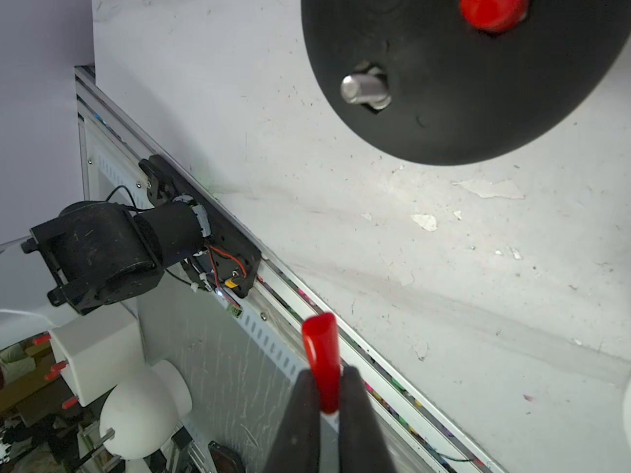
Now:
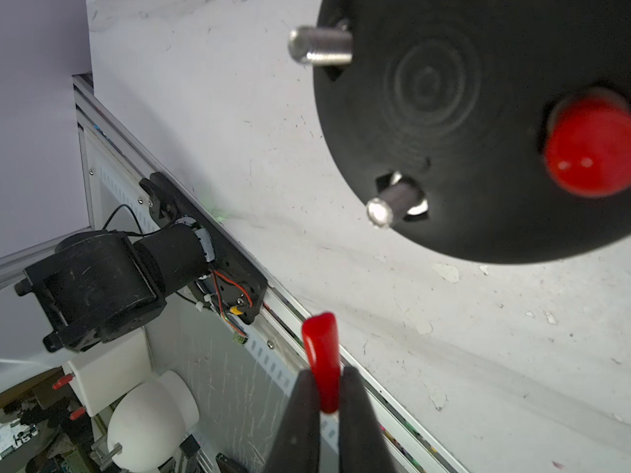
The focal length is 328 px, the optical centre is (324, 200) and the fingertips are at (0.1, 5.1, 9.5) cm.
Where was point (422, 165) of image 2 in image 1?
[383, 48]
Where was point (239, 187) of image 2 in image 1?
[235, 162]
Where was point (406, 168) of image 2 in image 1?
[371, 54]
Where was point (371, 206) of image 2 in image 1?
[345, 80]
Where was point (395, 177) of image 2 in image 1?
[363, 66]
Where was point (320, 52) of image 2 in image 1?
out of view
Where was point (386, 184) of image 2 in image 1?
[357, 72]
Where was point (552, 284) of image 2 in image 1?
[516, 221]
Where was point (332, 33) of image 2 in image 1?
out of view
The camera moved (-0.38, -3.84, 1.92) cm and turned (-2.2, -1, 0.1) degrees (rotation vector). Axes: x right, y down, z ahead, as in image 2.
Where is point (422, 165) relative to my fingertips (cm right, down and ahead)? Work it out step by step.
Match in image 1: (383, 48)
Lens distortion: small, but non-square pixels can throw off triangulation
Depth by eye: about 7.7 cm
Right of the camera = (x - centre x) * depth / focal length = (422 - 324) * 7.7 / 328 = 2.3 cm
Down from the camera = (y - centre y) * depth / focal length = (165 - 200) * 7.7 / 328 = -0.8 cm
From the fingertips = (right, down, depth) - fingertips = (2.3, -0.8, 7.7) - (0.1, 5.1, 9.5) = (2.2, -5.9, -1.8) cm
Between the fingers? no
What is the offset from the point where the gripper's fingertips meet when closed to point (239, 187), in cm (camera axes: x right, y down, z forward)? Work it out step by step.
Match in image 1: (235, 162)
Lens distortion: small
With the camera's turn undone = (235, 162) rotated by (2.2, 1, -0.1) degrees = (241, 150)
Disparity in y = 150 - 187 = -37 px
Pixels from centre = 150 - 200 = -50 px
Depth = (focal length * move down - pixels from centre * move ahead) / disparity = (328 * (-3.84) - (-50) * 1.92) / (-37) = (-1259.52 - (-96)) / (-37) = -1163.52 / (-37) = 31.4 cm
Right of the camera = (x - centre x) * depth / focal length = (239 - 324) * 31.4 / 328 = -8.1 cm
Down from the camera = (y - centre y) * depth / focal length = (187 - 200) * 31.4 / 328 = -1.2 cm
From the fingertips = (right, down, depth) - fingertips = (-8.1, -1.2, 31.4) - (0.1, 5.1, 9.5) = (-8.2, -6.3, 21.9) cm
Between the fingers? no
